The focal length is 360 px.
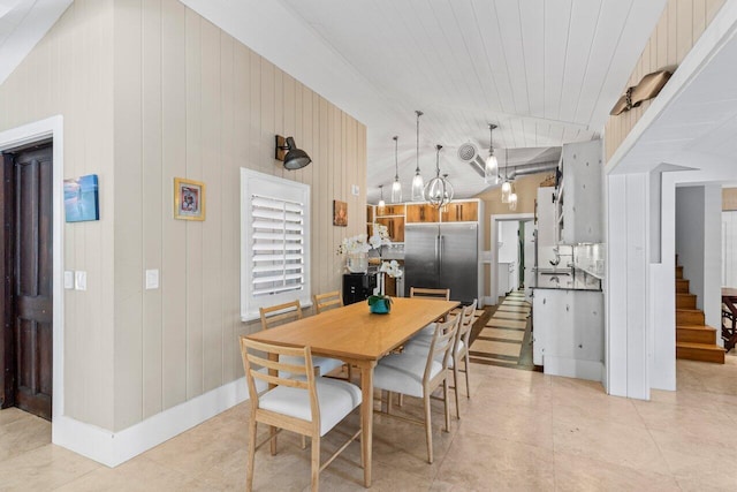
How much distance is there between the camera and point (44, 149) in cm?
262

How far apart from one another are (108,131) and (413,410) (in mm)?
2772

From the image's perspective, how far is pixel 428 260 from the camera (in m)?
7.72

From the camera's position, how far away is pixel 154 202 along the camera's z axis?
7.63 feet

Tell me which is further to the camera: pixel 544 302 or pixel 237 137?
pixel 544 302

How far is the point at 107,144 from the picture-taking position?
2.13 m

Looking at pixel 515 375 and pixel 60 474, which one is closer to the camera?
pixel 60 474

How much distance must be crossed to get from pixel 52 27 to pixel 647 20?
11.7 feet

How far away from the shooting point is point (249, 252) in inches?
118

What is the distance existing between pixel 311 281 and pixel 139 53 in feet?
7.68

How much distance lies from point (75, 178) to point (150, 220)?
0.52m

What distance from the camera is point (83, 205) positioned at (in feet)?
7.22

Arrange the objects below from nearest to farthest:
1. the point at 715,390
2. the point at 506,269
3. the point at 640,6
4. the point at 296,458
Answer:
the point at 640,6 → the point at 296,458 → the point at 715,390 → the point at 506,269

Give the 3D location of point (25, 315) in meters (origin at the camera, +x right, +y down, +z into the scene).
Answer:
(-2.58, 0.52, 2.74)

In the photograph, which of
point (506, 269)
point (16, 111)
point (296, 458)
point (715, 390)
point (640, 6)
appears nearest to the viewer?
point (640, 6)

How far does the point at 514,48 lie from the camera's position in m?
2.40

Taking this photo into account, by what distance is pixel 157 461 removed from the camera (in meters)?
2.15

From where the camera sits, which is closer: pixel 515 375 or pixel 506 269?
pixel 515 375

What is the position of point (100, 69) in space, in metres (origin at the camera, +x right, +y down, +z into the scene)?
(-1.58, -1.04, 2.15)

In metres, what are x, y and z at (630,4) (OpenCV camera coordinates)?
(1.29, -1.19, 1.79)

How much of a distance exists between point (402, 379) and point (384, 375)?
13cm

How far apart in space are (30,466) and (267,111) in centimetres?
290

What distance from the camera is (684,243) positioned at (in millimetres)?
4652
